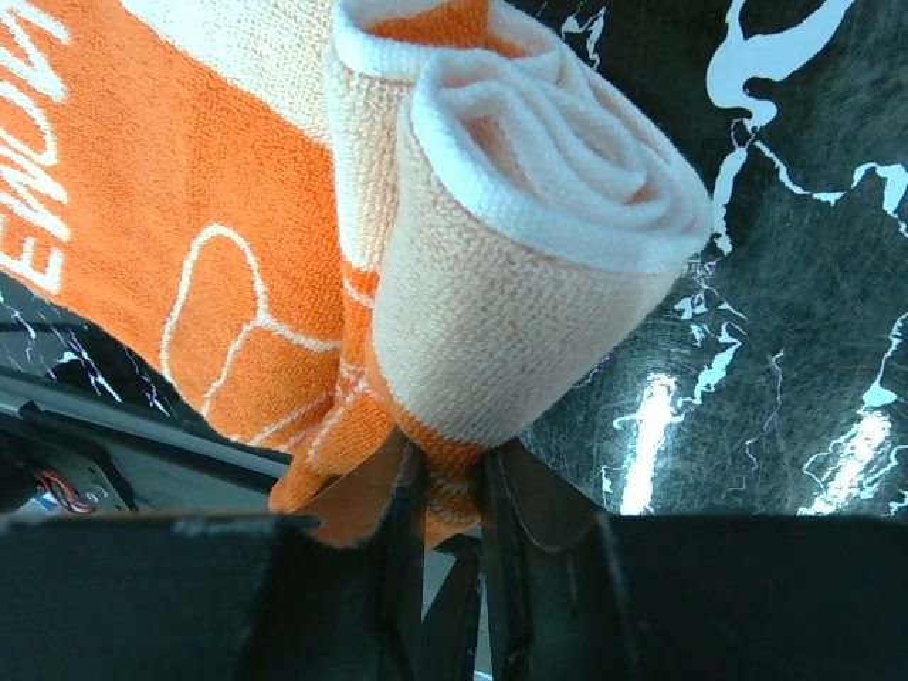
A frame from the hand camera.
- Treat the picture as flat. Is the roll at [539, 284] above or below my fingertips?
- above
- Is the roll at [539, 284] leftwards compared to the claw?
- no
